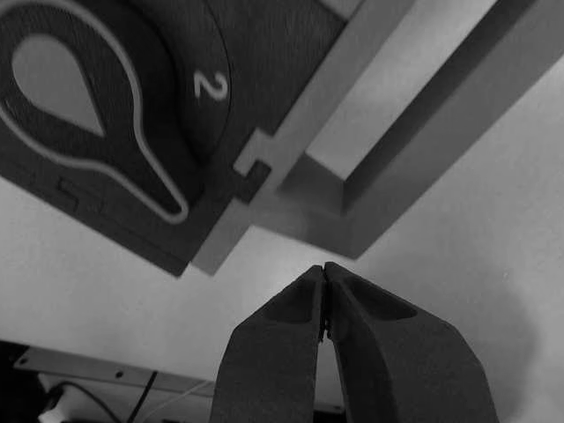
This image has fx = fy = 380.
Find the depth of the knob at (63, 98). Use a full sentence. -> In camera coordinates, the knob at (63, 98) has a depth of 94 mm.
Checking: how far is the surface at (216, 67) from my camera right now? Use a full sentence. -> In camera coordinates, the surface at (216, 67) has a depth of 104 mm.
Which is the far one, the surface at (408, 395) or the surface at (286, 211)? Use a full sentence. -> Between the surface at (408, 395) and the surface at (286, 211), the greater distance from the camera belongs to the surface at (286, 211).
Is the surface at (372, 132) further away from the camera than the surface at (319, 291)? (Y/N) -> Y.
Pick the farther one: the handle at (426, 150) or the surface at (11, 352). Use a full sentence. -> Of the handle at (426, 150) and the surface at (11, 352), the more distant from the viewpoint is the surface at (11, 352).
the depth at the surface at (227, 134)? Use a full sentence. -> The surface at (227, 134) appears at a camera distance of 114 mm.
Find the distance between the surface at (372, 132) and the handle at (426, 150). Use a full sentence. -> The distance of the surface at (372, 132) from the handle at (426, 150) is about 89 mm.
